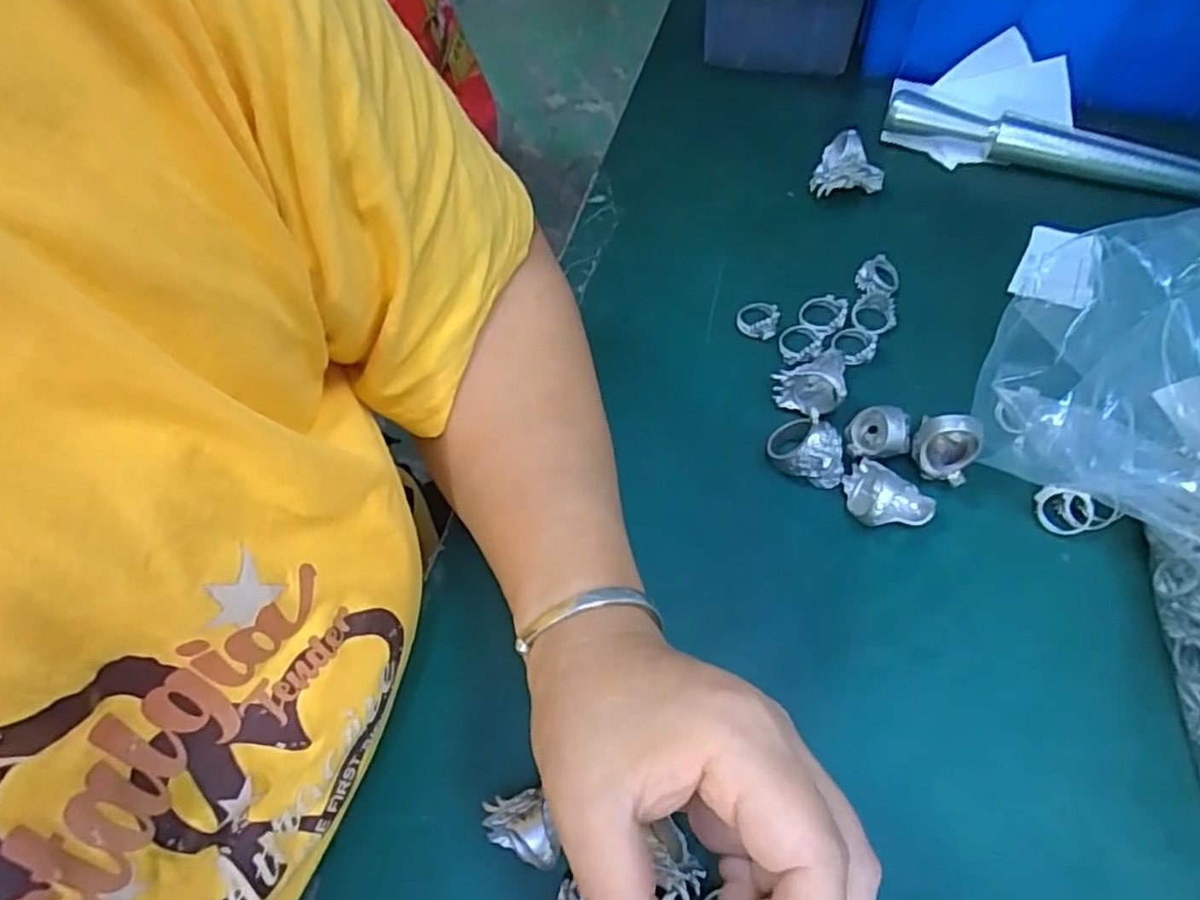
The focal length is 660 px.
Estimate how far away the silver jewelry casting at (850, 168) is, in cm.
36.2
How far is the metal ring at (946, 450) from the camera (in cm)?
29.6
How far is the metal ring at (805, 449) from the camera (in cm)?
30.2
